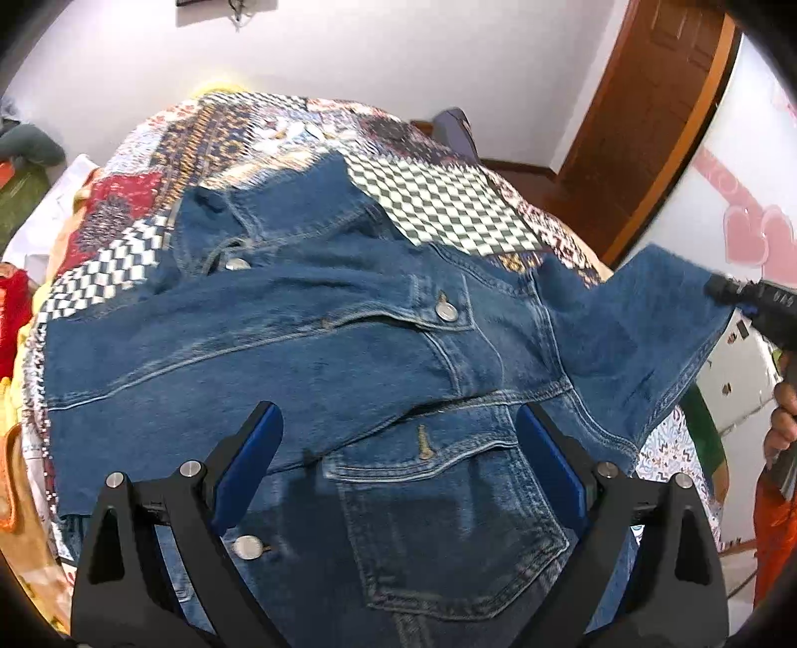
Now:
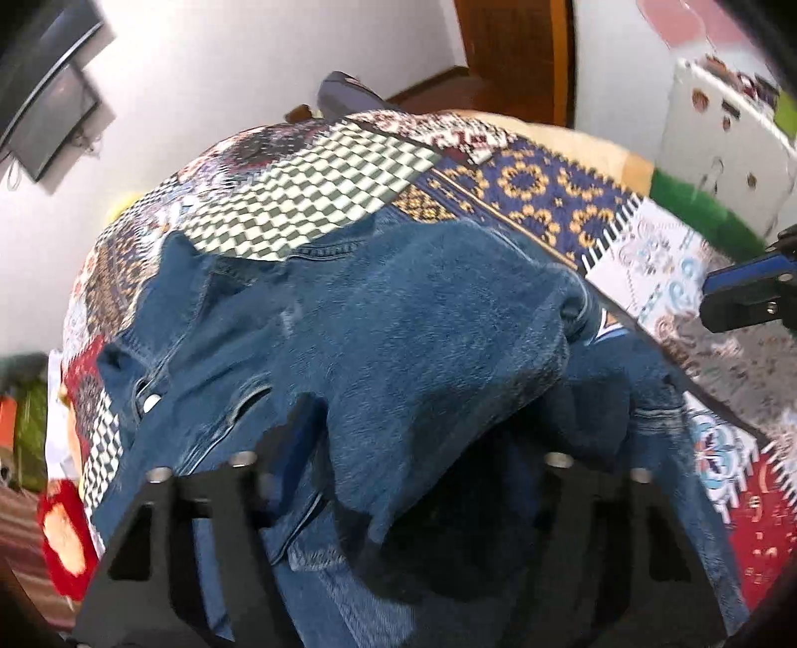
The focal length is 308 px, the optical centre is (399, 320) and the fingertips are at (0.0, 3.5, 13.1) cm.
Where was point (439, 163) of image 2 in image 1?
[539, 251]
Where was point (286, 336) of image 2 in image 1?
[411, 293]
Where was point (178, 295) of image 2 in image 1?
[321, 203]
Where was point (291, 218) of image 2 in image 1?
[417, 213]
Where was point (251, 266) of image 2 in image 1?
[390, 228]
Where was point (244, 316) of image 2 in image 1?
[372, 258]
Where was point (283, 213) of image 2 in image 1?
[412, 205]
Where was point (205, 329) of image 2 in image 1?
[332, 246]
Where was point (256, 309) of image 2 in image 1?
[385, 260]
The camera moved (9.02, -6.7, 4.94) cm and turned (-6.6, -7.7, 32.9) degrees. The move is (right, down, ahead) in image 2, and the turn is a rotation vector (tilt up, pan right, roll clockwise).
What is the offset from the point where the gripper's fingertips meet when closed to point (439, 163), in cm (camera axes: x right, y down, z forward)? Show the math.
Same point in image 1: (539, 251)
Lens distortion: too large to triangulate
Estimated depth ≈ 25.4 cm
Right of the camera ≈ 3.7 cm
Down from the camera ≈ -14.4 cm
From the fingertips = (right, down, depth) - fingertips = (3.7, -14.4, 25.4) - (0.0, 3.5, 13.1) = (3.7, -17.9, 12.3) cm
Between the fingers? no
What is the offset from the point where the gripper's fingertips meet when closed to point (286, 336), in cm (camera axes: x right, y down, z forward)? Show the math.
Same point in image 1: (411, 293)
Lens distortion: small
Corrected for the turn = (411, 293) rotated by (6.6, 7.7, -32.9) degrees = (424, 244)
Parallax in x = 424 - 286 = 138 px
Pixels from centre = 424 - 399 = 25 px
Depth = (focal length × move right - pixels from centre × move ahead) / parallax = (308 × 9.02 - 25 × 4.94) / 138 = (2778.16 - 123.5) / 138 = 2654.66 / 138 = 19.2 cm
Right of the camera ≈ -7.4 cm
Down from the camera ≈ 1.0 cm
From the fingertips = (right, down, depth) - fingertips = (-7.4, 1.0, 19.2) - (0.0, 3.5, 13.1) = (-7.4, -2.5, 6.1) cm
Between the fingers? no
